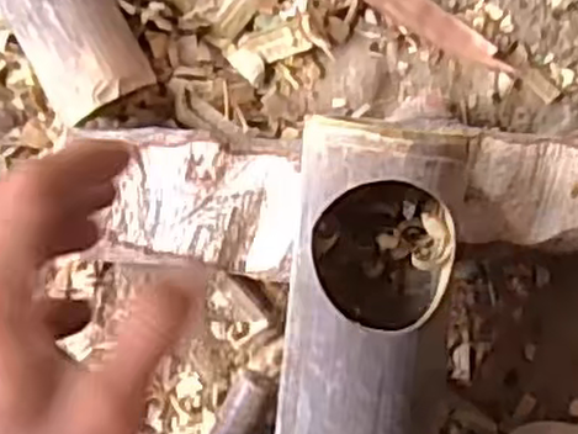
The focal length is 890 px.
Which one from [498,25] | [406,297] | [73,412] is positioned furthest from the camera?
[498,25]

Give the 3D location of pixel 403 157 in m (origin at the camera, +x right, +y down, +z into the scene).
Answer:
(0.054, -0.028, 0.418)

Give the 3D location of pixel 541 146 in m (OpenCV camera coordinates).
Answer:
(0.144, -0.040, 0.502)

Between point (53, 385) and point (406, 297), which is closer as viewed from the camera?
point (53, 385)

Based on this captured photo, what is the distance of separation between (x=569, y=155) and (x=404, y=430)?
181 mm

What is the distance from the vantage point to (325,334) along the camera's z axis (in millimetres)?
437

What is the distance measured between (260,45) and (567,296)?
244 mm

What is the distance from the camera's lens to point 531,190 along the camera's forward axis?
1.651 ft

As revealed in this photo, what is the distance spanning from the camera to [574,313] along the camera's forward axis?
55.8 cm

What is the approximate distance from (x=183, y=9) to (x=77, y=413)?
1.030 ft

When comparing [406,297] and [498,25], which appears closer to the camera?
[406,297]

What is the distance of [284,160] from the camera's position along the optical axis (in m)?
0.49

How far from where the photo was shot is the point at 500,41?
1.800ft

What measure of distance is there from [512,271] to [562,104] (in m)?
0.11

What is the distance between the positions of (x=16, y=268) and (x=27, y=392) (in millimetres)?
39

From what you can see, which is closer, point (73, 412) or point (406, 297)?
point (73, 412)

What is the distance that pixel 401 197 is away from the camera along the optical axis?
18.35 inches

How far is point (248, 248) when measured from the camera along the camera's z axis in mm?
502

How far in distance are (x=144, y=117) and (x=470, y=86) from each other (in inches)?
7.88

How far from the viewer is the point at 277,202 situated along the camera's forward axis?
49.4 centimetres

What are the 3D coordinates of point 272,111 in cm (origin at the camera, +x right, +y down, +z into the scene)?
(-0.9, -6.4, 53.4)

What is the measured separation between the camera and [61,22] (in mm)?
471

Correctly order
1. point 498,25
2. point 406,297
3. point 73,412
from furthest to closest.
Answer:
point 498,25 → point 406,297 → point 73,412
